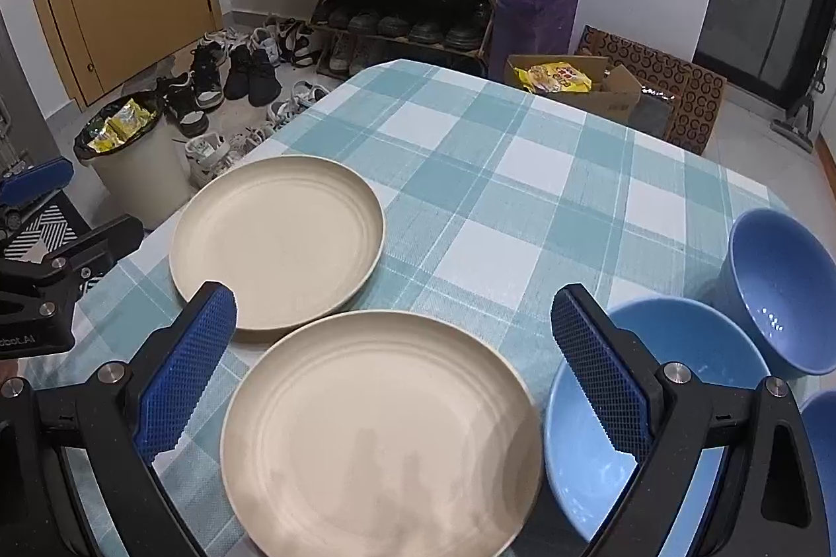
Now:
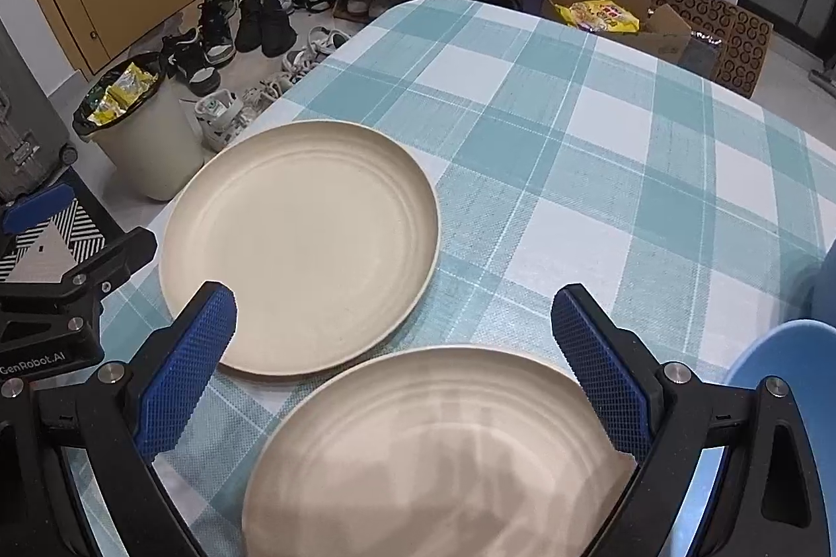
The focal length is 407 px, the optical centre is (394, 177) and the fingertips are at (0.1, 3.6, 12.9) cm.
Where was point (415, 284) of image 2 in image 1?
[362, 274]
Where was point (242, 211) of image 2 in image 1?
[235, 221]
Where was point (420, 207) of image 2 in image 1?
[372, 222]
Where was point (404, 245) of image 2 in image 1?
[358, 248]
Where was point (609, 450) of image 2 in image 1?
[521, 409]
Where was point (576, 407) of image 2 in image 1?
[489, 369]
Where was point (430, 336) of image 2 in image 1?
[374, 312]
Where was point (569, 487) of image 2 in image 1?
[480, 432]
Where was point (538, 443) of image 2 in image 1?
[458, 396]
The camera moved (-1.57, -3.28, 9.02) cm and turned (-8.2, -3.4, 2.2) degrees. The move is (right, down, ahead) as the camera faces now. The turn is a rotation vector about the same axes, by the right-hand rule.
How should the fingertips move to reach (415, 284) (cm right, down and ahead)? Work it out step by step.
Same point in image 1: (362, 274)
Lens distortion: small
With the camera's turn undone = (362, 274) rotated by (8.2, 3.4, -2.2) degrees = (389, 215)
Shift in y = 215 - 284 = -69 px
Pixels from centre = 215 - 177 = 38 px
Depth = (focal length * move down - pixels from centre * move ahead) / shift = (407 * (-3.28) - 38 * 9.02) / (-69) = (-1334.96 - 342.76) / (-69) = -1677.72 / (-69) = 24.3 cm
Right of the camera = (x - centre x) * depth / focal length = (415 - 394) * 24.3 / 407 = 1.3 cm
Down from the camera = (y - centre y) * depth / focal length = (284 - 177) * 24.3 / 407 = 6.4 cm
Offset = (right, down, depth) - fingertips = (1.3, 6.4, 24.3) - (0.1, 3.6, 12.9) = (1.2, 2.8, 11.4) cm
Between the fingers? no
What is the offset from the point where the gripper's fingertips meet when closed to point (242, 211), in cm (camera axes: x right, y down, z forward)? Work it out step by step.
Same point in image 1: (235, 221)
Lens distortion: small
With the camera's turn undone = (235, 221) rotated by (8.2, 3.4, -2.2) degrees = (264, 168)
Shift in y = 168 - 211 = -43 px
Pixels from centre = 168 - 177 = -9 px
Depth = (focal length * move down - pixels from centre * move ahead) / shift = (407 * (-3.28) - (-9) * 9.02) / (-43) = (-1334.96 - (-81.18)) / (-43) = -1253.78 / (-43) = 29.2 cm
Right of the camera ~ -11.5 cm
Down from the camera ~ 2.6 cm
Offset = (right, down, depth) - fingertips = (-11.5, 2.6, 29.2) - (0.1, 3.6, 12.9) = (-11.6, -1.0, 16.3) cm
Between the fingers? no
